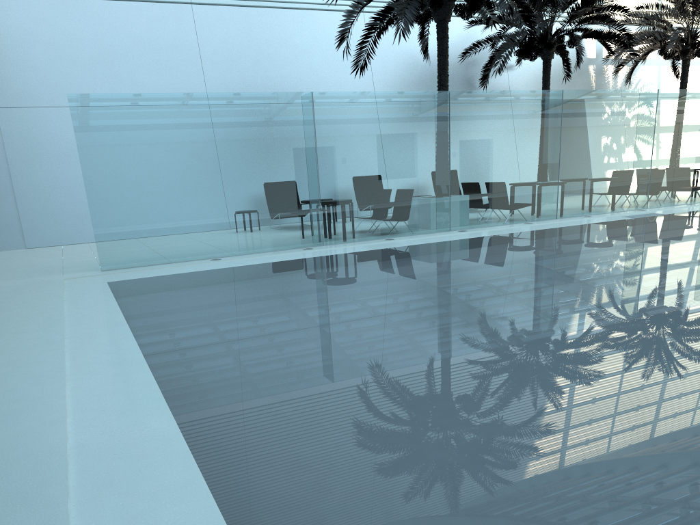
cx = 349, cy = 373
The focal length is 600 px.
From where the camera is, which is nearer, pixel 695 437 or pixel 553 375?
pixel 695 437

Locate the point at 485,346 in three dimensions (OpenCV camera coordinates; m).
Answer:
(1.05, -0.20, 4.59)

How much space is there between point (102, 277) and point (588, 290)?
23.0ft

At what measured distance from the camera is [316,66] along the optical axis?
55.7ft

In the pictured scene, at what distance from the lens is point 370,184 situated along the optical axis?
11.3 meters

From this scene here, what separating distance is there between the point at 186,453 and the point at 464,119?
10665 millimetres

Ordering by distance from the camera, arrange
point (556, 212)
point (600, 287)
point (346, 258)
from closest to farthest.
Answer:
point (600, 287) → point (346, 258) → point (556, 212)

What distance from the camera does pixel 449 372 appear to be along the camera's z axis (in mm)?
4073

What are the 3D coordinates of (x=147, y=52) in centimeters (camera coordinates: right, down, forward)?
(-517, -819, 1519)

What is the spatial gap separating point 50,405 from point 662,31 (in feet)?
77.2

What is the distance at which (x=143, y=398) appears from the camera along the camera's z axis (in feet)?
12.9

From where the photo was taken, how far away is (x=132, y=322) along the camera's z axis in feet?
20.2

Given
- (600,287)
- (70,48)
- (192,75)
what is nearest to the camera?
(600,287)

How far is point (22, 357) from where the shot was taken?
497 centimetres

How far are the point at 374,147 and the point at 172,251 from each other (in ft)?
13.8

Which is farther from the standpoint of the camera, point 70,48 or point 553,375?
point 70,48

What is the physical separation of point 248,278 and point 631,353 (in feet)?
18.2

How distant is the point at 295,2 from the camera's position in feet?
54.7

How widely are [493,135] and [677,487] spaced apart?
36.4 feet

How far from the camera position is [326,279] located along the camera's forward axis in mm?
7905

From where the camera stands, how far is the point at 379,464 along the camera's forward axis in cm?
287

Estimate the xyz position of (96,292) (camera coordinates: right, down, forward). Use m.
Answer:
(-3.41, -1.09, 8.03)

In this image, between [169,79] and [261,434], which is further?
[169,79]
